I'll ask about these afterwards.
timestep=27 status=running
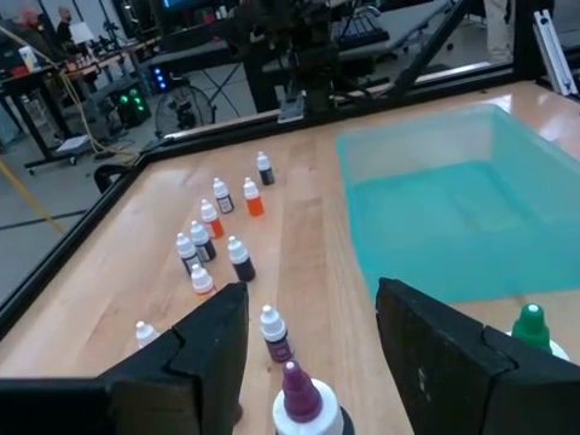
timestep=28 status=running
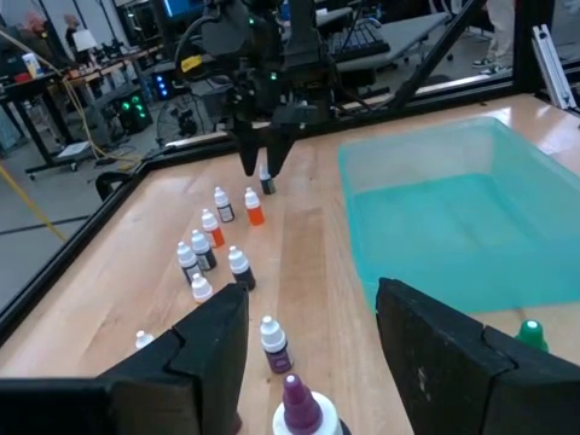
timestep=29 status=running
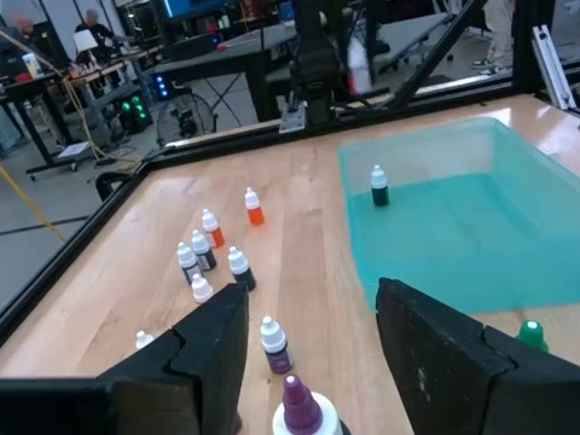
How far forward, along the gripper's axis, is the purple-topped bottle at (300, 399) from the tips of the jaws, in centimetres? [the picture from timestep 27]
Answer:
1.8 centimetres.
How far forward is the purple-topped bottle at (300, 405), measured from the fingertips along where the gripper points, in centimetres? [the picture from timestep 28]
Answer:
1.7 centimetres.
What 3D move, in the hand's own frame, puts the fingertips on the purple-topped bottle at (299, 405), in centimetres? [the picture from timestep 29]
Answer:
0.0 centimetres to the left, 5.8 centimetres down, 1.6 centimetres forward.
